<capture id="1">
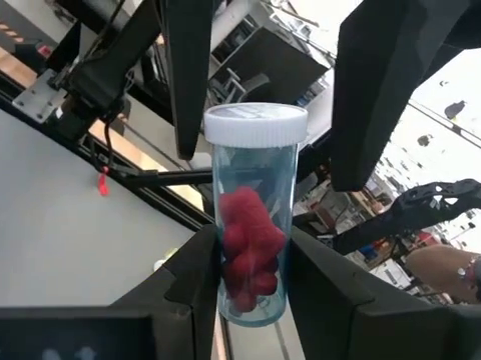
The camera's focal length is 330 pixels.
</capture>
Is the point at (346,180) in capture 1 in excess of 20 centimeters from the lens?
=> no
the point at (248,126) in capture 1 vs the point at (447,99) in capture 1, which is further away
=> point at (447,99) in capture 1
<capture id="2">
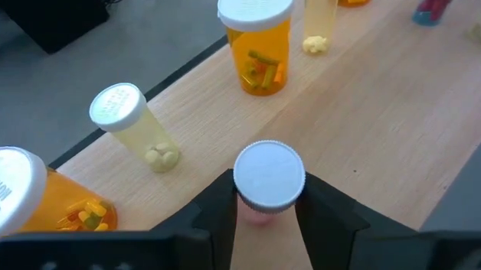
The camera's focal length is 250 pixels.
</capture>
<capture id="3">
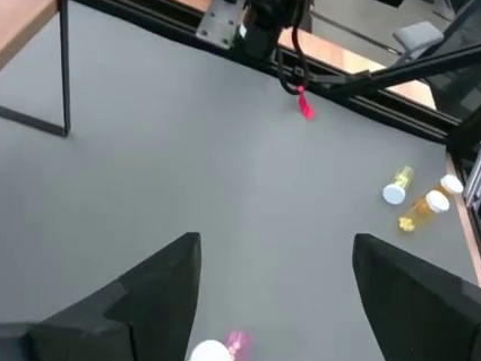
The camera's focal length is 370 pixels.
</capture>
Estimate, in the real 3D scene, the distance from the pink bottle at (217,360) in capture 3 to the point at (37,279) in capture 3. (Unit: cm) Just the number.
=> 15.6
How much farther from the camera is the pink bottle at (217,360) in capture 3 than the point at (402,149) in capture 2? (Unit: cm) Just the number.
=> 8.3
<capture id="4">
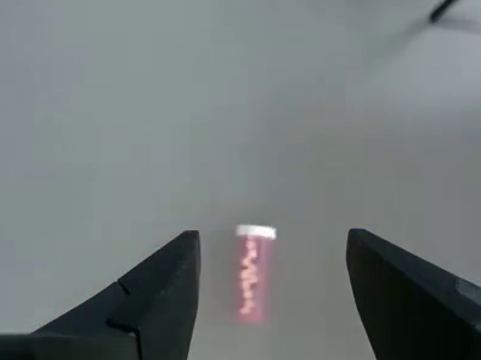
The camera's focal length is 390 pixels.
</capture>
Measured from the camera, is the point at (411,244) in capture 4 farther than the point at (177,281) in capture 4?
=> yes
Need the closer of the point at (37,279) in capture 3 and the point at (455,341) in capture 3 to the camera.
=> point at (455,341) in capture 3
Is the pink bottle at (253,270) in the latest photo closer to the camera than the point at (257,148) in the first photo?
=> no
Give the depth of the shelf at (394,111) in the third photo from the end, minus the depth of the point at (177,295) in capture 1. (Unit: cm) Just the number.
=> 10.4
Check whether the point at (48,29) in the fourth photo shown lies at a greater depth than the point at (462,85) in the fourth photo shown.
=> no
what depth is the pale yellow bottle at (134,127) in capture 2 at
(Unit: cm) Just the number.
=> 12.7
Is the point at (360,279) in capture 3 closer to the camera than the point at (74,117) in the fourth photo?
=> yes
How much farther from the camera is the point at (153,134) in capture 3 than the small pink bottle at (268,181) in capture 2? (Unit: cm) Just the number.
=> 31.3
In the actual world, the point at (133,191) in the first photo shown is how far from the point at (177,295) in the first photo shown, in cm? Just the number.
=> 55.7
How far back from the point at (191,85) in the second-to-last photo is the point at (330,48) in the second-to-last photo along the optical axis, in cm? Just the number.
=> 17.7
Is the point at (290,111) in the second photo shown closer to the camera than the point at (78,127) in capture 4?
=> yes
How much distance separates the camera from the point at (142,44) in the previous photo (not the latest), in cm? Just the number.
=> 47.9
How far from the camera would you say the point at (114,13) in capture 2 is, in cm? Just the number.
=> 218.2
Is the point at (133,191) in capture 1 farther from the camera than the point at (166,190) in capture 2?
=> yes
